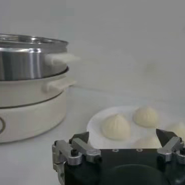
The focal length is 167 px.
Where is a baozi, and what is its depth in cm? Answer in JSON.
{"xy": [116, 126], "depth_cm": 44.2}
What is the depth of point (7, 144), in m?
0.372
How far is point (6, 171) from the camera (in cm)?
30.6
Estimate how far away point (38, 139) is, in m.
0.399
